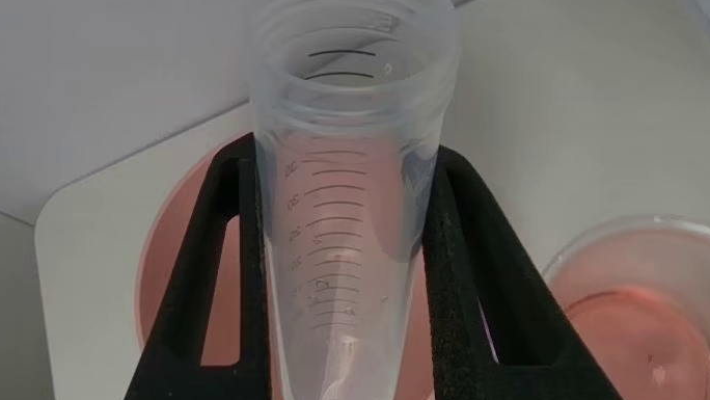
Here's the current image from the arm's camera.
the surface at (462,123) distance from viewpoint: 14.4 inches
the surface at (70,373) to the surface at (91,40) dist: 7.7 inches
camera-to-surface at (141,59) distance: 13.2 inches
